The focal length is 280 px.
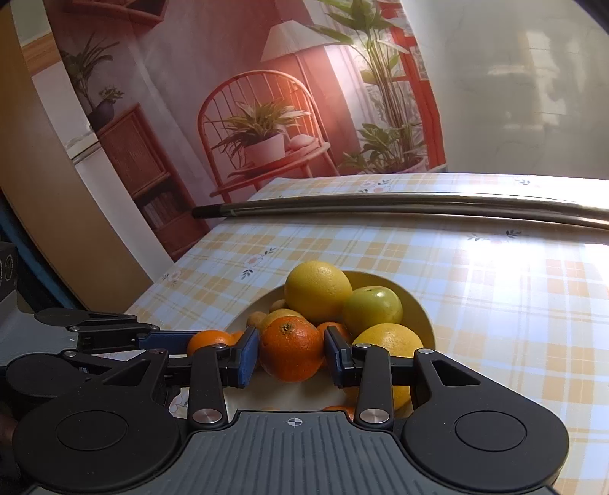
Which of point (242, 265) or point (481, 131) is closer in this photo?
point (242, 265)

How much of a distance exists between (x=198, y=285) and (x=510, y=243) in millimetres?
418

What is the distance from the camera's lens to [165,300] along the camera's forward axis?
420 mm

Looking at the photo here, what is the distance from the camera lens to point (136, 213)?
1004 mm

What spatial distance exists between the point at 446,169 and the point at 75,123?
160.5 centimetres

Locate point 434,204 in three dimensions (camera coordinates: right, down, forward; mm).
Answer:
(177, -76, 314)

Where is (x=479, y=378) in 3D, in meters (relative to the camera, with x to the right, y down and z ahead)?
(0.053, 0.031, 0.062)

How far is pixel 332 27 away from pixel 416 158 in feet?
1.984

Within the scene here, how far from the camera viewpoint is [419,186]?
1.315 feet

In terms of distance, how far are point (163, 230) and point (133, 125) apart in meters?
0.418

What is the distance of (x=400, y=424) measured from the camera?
5.4 centimetres

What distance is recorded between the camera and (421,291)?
24.8 centimetres

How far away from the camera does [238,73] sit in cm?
76.1

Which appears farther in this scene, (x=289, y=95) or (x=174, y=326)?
(x=289, y=95)

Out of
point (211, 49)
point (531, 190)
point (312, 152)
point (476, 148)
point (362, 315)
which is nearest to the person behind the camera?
point (362, 315)

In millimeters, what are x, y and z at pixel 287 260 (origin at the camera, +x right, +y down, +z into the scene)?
(-6, -8, 377)

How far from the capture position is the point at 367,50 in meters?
0.766

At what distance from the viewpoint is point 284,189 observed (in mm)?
602

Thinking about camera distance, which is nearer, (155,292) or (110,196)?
(155,292)

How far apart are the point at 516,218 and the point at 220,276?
40.6 cm

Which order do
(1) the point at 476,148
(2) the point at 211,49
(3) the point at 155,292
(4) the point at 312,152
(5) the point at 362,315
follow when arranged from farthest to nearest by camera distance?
(1) the point at 476,148 → (4) the point at 312,152 → (2) the point at 211,49 → (3) the point at 155,292 → (5) the point at 362,315

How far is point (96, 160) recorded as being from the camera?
0.925 meters

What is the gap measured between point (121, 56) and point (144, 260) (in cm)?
86.2
